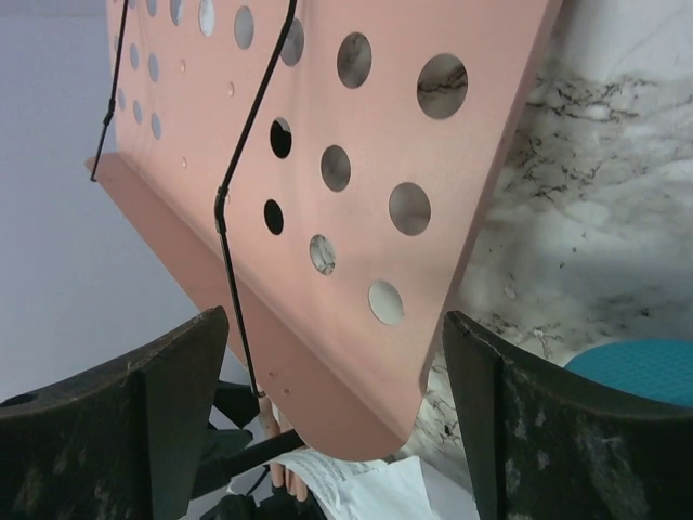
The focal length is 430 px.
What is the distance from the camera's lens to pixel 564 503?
68 mm

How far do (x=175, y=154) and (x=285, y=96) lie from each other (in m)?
0.145

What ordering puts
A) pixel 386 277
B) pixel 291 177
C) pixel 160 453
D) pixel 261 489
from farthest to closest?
pixel 261 489 → pixel 291 177 → pixel 386 277 → pixel 160 453

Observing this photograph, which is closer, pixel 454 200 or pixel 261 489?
pixel 454 200

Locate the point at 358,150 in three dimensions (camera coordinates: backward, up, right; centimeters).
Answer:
(-16.9, 4.5, 0.4)

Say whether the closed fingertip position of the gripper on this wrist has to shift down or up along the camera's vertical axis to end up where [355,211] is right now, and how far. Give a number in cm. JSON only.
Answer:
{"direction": "up", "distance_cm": 4.1}

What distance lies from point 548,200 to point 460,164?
0.105ft

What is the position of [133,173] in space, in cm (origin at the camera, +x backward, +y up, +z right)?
(-37.7, 8.0, -19.3)

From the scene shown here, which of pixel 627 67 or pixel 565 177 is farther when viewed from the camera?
pixel 565 177

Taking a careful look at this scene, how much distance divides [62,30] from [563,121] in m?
0.811

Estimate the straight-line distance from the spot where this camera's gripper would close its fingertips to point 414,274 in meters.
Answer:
0.037

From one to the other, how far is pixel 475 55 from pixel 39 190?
78.0cm

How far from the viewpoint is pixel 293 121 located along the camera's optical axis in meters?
0.196

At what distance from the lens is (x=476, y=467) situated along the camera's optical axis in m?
0.109

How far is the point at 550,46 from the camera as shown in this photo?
0.125m

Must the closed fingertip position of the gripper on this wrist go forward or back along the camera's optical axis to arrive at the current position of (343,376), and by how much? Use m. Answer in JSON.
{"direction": "forward", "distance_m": 0.065}

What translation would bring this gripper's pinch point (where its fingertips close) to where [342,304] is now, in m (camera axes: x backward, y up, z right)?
(-0.052, 0.000, 0.002)

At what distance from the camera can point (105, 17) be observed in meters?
0.672

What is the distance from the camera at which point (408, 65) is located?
0.470ft

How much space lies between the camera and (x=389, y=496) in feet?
0.977

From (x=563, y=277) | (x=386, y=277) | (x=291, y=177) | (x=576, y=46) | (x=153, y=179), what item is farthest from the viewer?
(x=153, y=179)

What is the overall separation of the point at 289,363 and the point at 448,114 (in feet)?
0.479

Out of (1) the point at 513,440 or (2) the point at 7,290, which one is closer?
(1) the point at 513,440

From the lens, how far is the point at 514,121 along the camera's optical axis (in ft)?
0.405

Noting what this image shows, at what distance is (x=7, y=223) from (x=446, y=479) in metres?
0.764

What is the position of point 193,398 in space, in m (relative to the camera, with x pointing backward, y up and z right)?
(-0.117, -0.037, -0.043)

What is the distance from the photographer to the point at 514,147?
14.6cm
